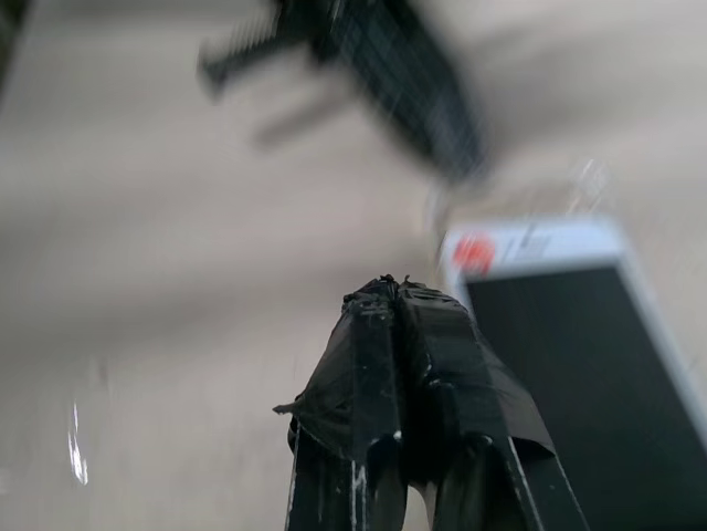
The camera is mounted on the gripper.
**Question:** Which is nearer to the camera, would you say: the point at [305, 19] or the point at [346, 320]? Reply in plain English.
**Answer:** The point at [346, 320], I think.

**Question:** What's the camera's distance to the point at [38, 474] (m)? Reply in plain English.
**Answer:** About 0.131 m.

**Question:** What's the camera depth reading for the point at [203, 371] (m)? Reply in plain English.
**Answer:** Depth: 0.139 m.

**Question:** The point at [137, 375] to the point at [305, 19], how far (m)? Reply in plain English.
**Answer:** About 0.131 m, straight-line.

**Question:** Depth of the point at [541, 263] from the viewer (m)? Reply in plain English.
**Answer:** The depth is 0.144 m.

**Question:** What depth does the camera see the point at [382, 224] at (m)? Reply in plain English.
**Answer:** 0.155 m from the camera.

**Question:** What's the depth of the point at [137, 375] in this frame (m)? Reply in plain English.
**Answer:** Roughly 0.141 m from the viewpoint.

